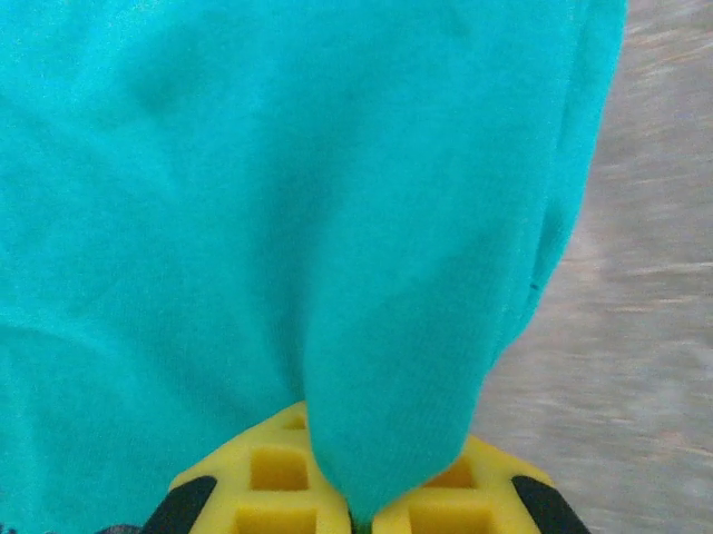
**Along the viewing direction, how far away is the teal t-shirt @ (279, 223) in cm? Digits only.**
12.3

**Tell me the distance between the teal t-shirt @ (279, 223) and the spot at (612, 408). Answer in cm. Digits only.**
10.9

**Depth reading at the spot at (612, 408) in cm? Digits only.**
12.4

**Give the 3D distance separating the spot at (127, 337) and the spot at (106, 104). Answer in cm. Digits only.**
7.2

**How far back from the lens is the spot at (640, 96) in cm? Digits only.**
11.9

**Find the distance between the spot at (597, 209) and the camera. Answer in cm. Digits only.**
12.1

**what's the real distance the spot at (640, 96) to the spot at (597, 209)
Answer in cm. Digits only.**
3.3

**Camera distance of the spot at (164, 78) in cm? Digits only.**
12.9

